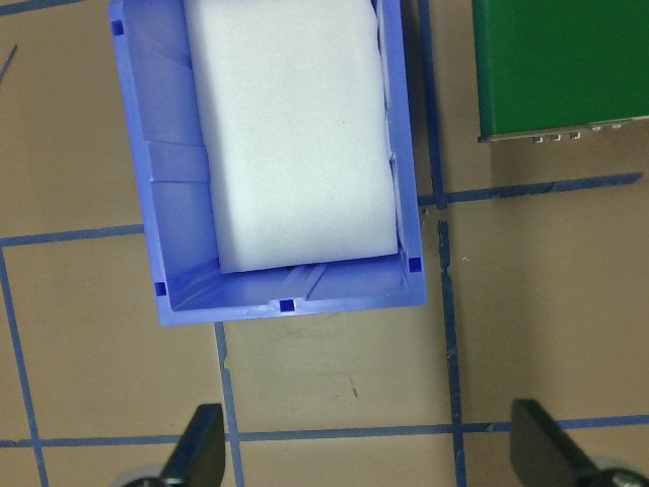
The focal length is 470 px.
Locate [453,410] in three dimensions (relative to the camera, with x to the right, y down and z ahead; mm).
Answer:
(129, 172, 483)

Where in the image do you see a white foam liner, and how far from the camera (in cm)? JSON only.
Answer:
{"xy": [295, 133], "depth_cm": 43.2}

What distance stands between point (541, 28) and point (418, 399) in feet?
1.170

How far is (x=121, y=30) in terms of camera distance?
1.082ft

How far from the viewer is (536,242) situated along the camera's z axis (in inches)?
17.63

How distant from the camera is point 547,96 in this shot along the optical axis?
363 millimetres

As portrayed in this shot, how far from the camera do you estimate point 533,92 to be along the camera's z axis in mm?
364

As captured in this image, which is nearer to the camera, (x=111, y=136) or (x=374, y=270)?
(x=374, y=270)

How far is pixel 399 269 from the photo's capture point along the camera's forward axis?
1.316ft

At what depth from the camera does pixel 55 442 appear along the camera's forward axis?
0.555 meters

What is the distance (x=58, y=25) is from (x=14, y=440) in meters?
0.479

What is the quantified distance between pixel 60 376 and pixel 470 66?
1.812 ft

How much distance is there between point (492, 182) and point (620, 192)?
115 mm

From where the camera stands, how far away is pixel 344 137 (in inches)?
16.79

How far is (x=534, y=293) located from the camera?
1.494 feet

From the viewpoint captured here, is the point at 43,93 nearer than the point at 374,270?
No

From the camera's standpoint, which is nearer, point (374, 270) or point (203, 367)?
point (374, 270)

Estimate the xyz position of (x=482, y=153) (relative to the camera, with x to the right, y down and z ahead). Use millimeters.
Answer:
(145, -85, 442)
